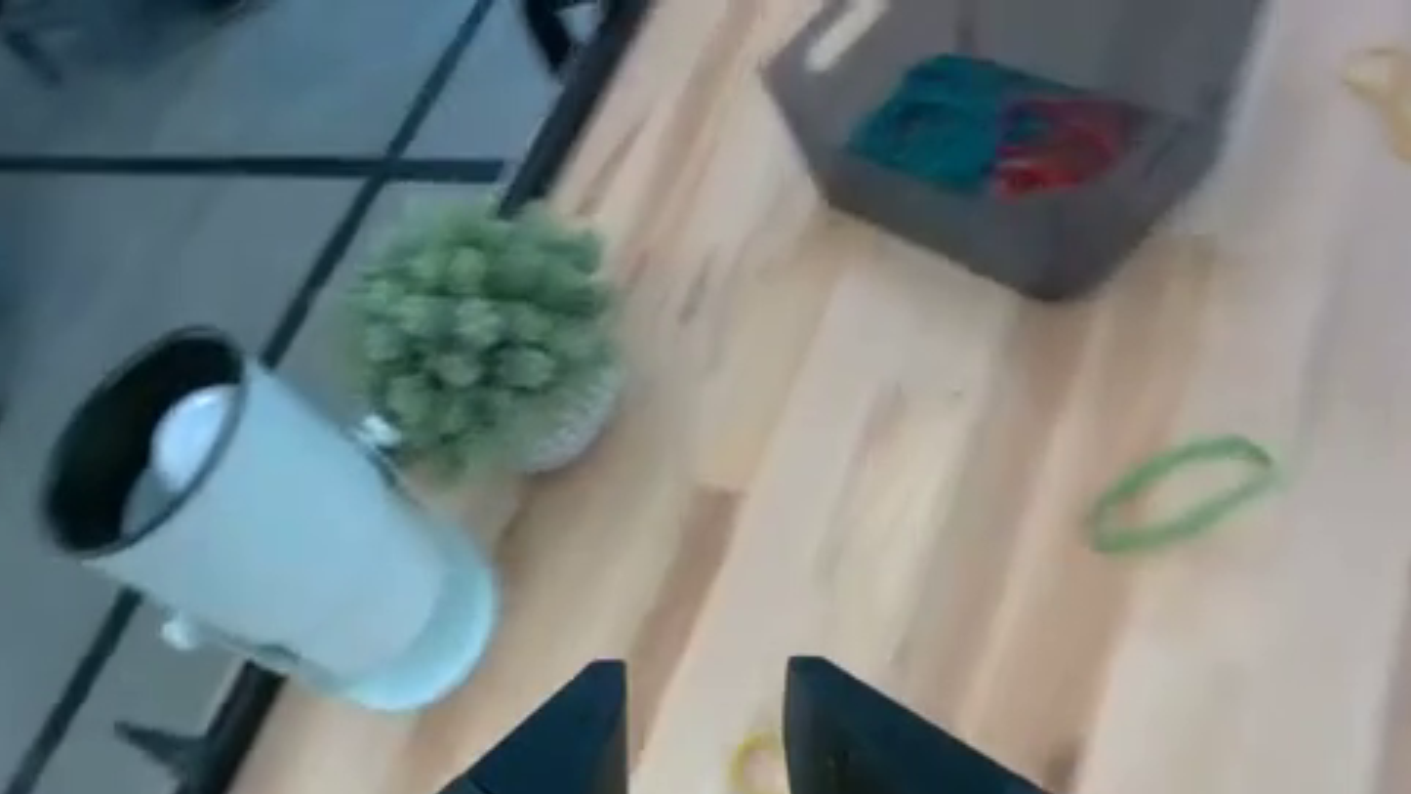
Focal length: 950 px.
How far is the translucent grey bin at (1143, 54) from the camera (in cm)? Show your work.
True size ≈ 18.9 cm
Edge pixels: (803, 149), (1216, 149)
Size in the image = 1216 - 803 = 413 px
Depth = focal length × true size / size in the image = 950 × 18.9 / 413 = 43.5 cm
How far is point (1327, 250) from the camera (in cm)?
41.1
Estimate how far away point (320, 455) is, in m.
0.389
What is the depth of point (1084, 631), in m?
0.381
